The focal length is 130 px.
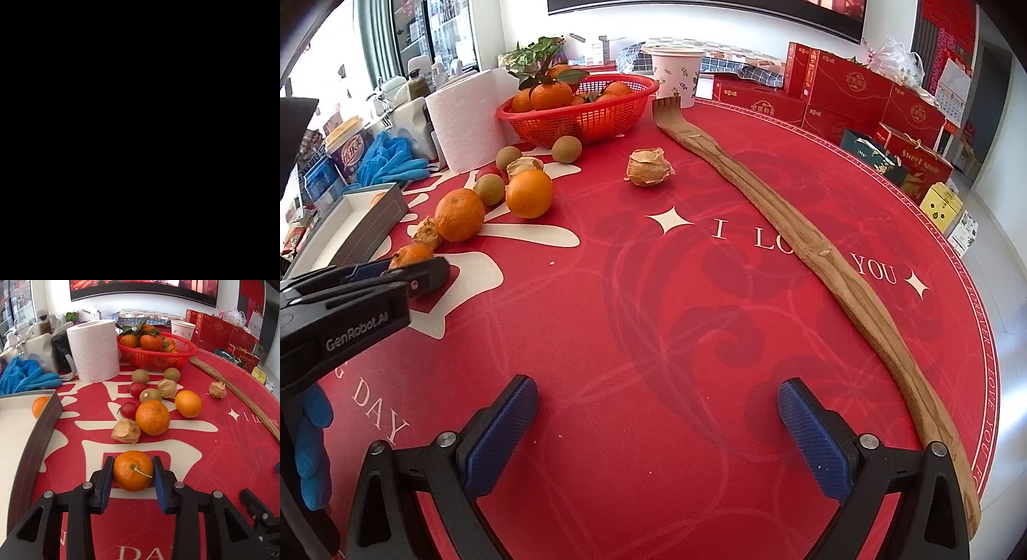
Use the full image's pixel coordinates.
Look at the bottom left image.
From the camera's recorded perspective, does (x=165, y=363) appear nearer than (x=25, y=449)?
No

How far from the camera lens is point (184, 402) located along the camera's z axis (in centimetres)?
14.8

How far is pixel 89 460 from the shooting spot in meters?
0.124

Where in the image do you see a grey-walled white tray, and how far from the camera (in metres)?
[34, 435], 0.104 metres

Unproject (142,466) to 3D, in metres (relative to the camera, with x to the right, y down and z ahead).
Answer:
(0.002, 0.035, 0.096)

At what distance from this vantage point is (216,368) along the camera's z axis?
10.91 inches

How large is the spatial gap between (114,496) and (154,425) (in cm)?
7.5

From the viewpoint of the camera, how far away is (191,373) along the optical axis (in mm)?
243

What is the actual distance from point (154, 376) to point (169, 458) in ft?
0.491

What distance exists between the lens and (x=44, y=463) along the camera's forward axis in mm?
115

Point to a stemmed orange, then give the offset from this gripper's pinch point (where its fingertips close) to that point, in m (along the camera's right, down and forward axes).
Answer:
(132,470), offset (0.002, -0.004, -0.036)

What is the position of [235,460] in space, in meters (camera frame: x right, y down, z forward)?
(0.120, 0.048, 0.127)

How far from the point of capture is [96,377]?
0.659 ft

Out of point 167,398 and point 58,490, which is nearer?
point 58,490

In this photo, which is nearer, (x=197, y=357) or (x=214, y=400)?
(x=214, y=400)

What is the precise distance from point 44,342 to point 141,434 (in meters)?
0.244

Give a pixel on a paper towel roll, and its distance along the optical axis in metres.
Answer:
[94, 351], 0.166 metres

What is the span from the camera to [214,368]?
27.7 centimetres

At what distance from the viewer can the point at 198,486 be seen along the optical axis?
11.1cm

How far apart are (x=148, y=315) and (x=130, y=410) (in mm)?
1478
